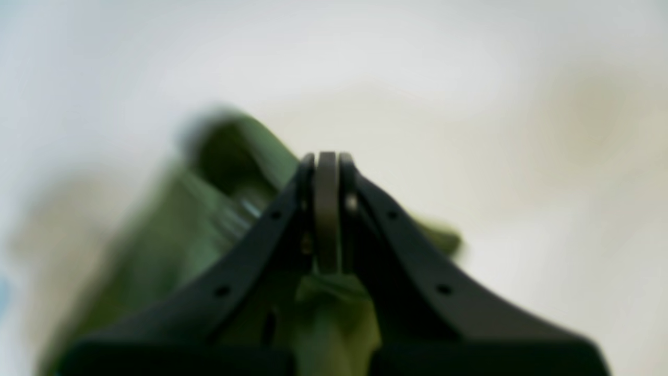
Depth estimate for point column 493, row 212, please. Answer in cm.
19.1 centimeters
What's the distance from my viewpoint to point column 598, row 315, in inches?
6.6 inches
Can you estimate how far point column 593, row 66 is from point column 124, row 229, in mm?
378 millimeters
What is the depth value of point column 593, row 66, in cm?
21.0 centimeters
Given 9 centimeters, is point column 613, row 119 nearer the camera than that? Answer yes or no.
No
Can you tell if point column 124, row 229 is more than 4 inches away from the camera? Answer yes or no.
Yes
